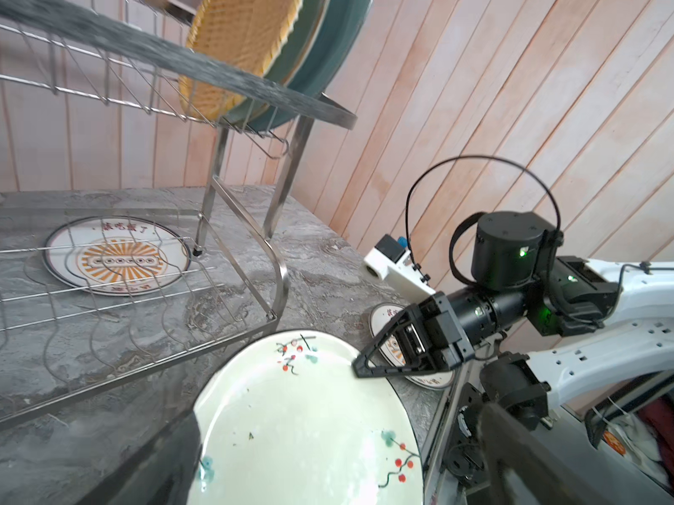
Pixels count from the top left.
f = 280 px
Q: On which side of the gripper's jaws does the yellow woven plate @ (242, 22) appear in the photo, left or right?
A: left
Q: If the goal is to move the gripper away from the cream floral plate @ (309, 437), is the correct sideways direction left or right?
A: right
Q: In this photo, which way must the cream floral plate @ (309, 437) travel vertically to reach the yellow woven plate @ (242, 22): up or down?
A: up
